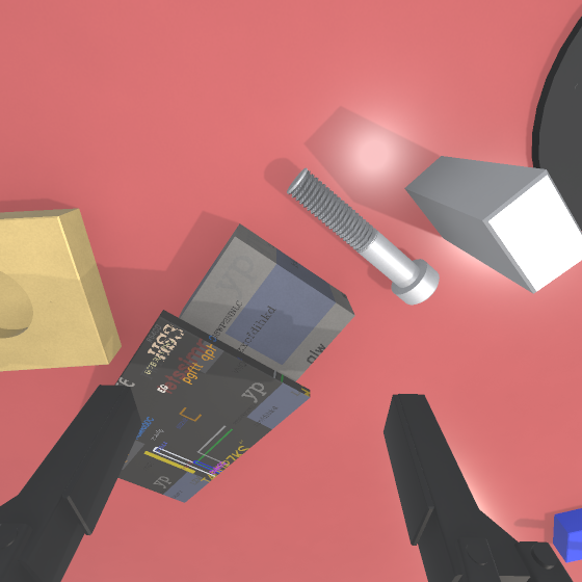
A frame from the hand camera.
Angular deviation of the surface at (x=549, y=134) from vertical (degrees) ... 90°
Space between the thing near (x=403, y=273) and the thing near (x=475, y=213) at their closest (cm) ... 1.2 cm
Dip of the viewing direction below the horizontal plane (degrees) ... 65°
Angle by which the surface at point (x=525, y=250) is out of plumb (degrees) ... 90°
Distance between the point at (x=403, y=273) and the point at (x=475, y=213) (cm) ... 4.9 cm
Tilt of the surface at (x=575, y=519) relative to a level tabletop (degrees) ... 90°
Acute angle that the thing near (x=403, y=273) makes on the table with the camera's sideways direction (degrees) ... 39°
